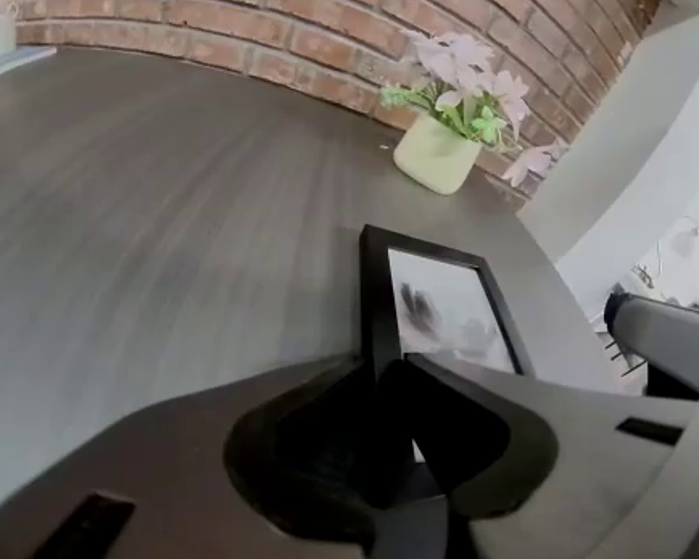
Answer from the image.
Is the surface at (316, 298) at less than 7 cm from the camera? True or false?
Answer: False
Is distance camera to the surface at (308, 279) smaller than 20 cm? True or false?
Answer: True
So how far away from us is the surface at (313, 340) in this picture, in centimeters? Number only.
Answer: 11.8
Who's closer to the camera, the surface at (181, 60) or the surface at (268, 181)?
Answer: surface at (268, 181)
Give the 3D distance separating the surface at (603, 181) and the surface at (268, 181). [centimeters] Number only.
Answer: 64.1
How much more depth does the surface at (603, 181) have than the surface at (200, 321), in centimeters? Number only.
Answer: 22.3
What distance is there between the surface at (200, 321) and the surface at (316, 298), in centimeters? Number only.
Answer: 5.7
